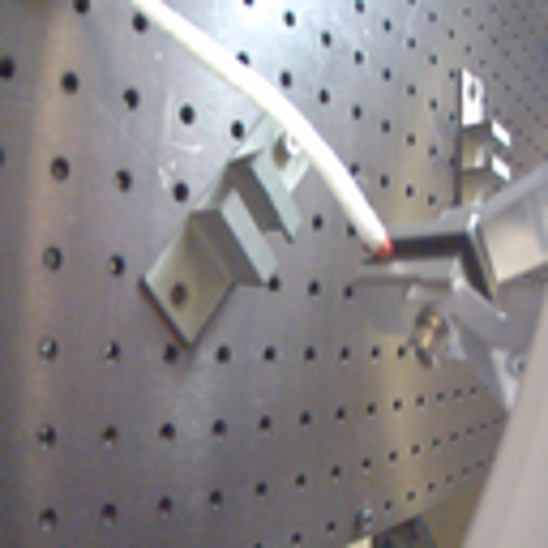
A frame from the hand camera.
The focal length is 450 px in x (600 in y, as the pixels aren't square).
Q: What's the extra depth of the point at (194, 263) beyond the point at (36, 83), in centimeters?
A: Behind the point at (36, 83), at a greater camera distance, sits the point at (194, 263), by 4 centimetres.
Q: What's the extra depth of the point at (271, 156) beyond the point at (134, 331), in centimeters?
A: Behind the point at (134, 331), at a greater camera distance, sits the point at (271, 156), by 3 centimetres.
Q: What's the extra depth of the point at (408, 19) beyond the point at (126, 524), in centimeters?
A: Behind the point at (126, 524), at a greater camera distance, sits the point at (408, 19), by 10 centimetres.
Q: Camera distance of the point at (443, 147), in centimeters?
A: The point at (443, 147) appears at a camera distance of 29 centimetres.
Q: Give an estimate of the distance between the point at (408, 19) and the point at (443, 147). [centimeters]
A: Measured in 3D, the distance from the point at (408, 19) to the point at (443, 147) is 7 centimetres.
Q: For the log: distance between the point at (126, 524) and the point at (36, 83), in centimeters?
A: From the point at (126, 524) to the point at (36, 83) it is 14 centimetres.
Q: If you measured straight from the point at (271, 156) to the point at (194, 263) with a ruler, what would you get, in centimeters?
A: Between the point at (271, 156) and the point at (194, 263), the distance is 5 centimetres.
